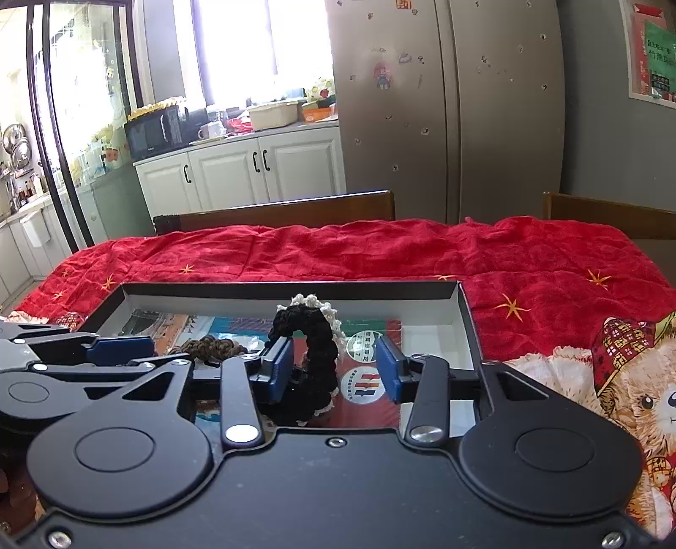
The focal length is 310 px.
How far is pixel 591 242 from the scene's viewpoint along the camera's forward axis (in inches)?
11.38

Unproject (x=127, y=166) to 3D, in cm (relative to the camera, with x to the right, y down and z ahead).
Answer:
(-141.1, -67.4, 171.0)

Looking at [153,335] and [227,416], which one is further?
[153,335]

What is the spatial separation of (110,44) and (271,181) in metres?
1.645

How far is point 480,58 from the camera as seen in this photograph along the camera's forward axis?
2.811ft

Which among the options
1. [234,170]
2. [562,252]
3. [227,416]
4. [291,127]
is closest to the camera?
[227,416]

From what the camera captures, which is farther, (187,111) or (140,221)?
(140,221)

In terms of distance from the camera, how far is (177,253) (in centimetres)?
39.3

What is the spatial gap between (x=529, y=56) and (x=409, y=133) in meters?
0.590

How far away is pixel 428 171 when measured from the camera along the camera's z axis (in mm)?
1118

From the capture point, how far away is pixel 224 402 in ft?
0.219

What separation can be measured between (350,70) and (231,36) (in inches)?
50.08

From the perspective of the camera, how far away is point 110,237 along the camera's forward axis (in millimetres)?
1695

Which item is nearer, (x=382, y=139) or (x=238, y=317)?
(x=238, y=317)

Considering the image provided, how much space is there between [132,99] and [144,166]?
0.598 metres

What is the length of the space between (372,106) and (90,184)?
170.1 cm

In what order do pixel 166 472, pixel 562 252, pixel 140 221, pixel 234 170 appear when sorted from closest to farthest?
1. pixel 166 472
2. pixel 562 252
3. pixel 234 170
4. pixel 140 221

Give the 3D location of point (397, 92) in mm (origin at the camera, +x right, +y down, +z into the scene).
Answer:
(217, -618, 983)

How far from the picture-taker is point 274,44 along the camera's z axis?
160.1 cm

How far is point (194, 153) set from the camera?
1.565 metres

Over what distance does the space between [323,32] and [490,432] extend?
2060mm

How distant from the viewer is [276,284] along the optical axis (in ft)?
0.792

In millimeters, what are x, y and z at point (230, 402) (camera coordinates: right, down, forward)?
(-25, 33, 67)
